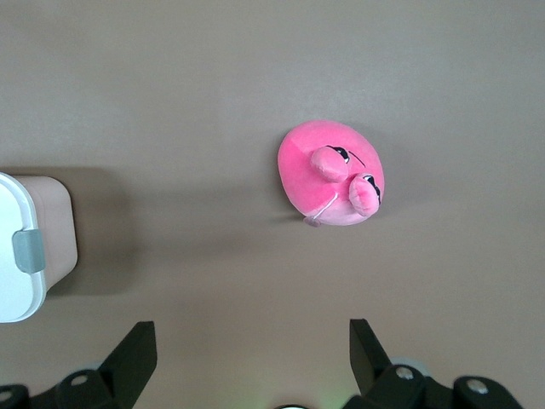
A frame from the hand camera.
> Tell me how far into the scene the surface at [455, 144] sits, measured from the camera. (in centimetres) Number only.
58.5
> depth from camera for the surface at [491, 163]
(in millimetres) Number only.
589
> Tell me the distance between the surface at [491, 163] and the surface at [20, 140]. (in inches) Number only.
34.0
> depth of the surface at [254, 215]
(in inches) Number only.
24.4
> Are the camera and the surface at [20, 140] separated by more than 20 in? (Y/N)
Y
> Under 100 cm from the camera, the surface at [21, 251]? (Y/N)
Y
